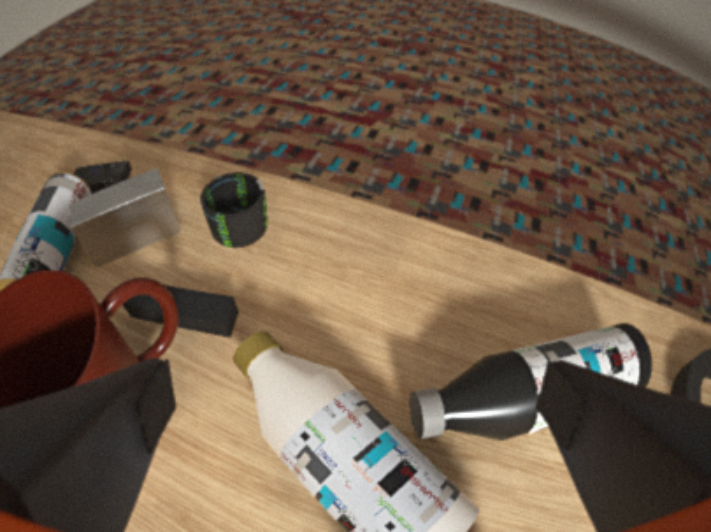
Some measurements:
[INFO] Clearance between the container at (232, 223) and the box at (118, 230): 0.027 metres
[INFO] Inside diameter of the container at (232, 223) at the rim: 0.048 metres
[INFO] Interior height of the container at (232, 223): 0.037 metres
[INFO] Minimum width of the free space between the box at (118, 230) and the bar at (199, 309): 0.049 metres
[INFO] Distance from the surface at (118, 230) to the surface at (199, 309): 0.110 metres
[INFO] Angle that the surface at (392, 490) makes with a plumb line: 87°
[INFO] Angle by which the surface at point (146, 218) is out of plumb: 0°
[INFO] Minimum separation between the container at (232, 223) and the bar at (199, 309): 0.059 metres
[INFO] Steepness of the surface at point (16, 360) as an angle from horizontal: 88°
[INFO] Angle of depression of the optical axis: 53°
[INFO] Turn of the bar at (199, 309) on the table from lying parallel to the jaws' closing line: 9°
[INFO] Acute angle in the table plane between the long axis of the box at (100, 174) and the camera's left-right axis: 5°
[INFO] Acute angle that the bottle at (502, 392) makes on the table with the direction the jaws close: 9°
